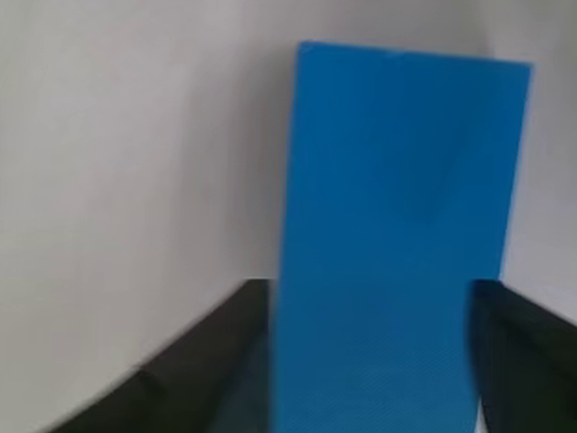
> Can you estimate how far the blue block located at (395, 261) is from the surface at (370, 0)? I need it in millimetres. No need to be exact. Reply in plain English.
roughly 65 millimetres
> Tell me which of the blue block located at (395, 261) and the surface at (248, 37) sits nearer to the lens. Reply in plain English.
The blue block located at (395, 261), it seems.
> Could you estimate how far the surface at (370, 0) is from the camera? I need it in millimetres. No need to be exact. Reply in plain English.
Depth: 162 millimetres.
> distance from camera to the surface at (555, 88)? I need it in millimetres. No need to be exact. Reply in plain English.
I'd say 162 millimetres.
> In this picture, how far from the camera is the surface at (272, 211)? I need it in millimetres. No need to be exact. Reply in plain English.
About 175 millimetres from the camera.
